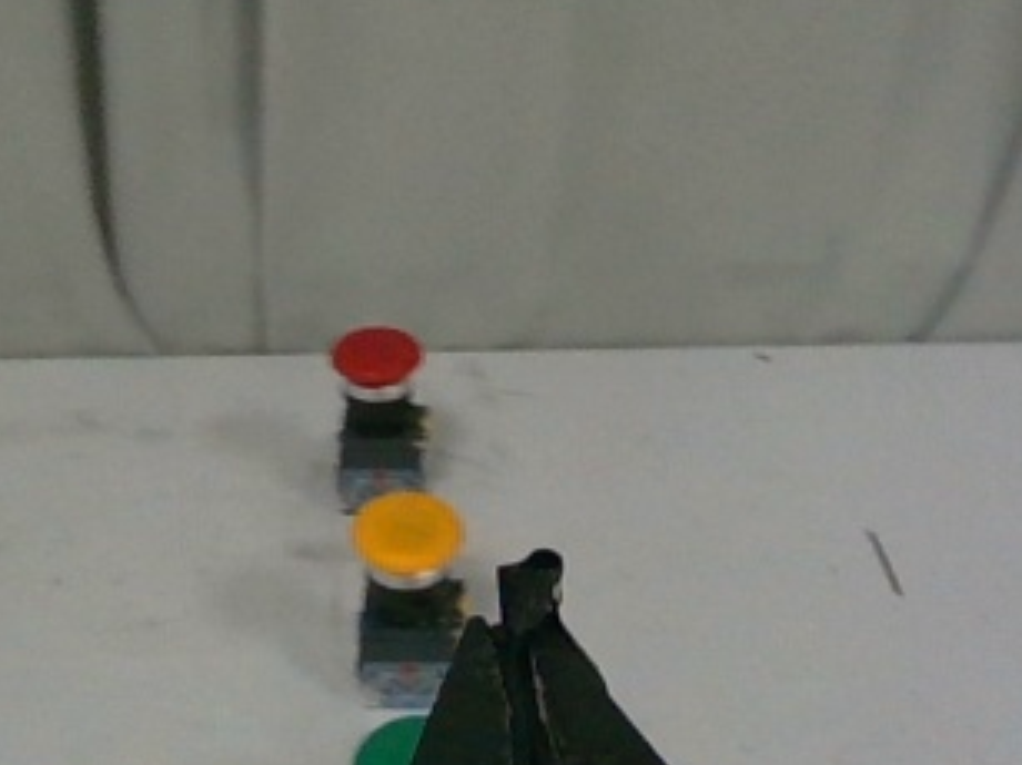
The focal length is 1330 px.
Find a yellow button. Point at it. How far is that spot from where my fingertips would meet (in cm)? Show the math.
Where the fingertips would meet: pixel (452, 643), depth ≈ 10.0 cm
Yellow button: pixel (407, 537), depth ≈ 44.5 cm
Ahead = object depth - fingertip depth = 44.5 - 10.0 = 34.5 cm
Right of the fingertips ≈ 1.2 cm
Down from the fingertips ≈ 4.2 cm
Total distance = √(ahead² + right² + down²) = √(34.5² + 1.2² + 4.2²) = 34.8 cm
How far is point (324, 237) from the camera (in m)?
0.625
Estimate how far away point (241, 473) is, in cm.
59.9
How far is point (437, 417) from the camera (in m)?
0.630
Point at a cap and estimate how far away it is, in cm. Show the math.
Position in the image: (371, 354)
Edge pixels: (334, 359), (421, 359)
Apparent size = 421 - 334 = 87 px
True size ≈ 3.5 cm
Distance from the camera = focal length · true size / apparent size = 1330 · 3.5 / 87 = 53.5 cm
